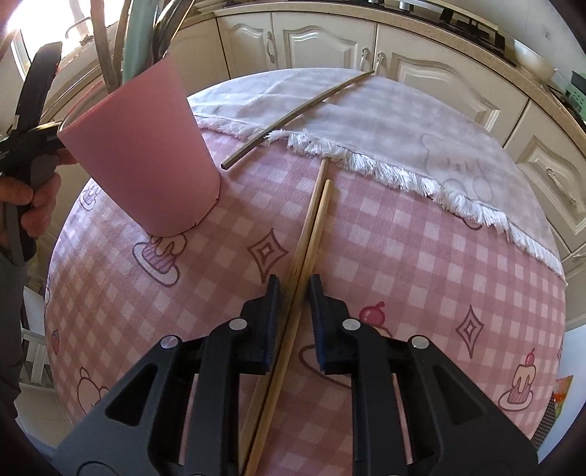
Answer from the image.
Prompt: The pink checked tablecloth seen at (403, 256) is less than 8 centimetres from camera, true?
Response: No

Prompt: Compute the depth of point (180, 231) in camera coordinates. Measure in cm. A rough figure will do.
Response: 15

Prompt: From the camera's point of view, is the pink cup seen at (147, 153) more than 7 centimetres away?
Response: Yes

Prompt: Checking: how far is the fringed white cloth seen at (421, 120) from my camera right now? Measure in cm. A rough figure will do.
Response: 20

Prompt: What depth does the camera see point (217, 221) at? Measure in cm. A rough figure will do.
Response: 15

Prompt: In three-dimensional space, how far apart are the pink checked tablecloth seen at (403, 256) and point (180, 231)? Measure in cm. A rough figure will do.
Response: 15

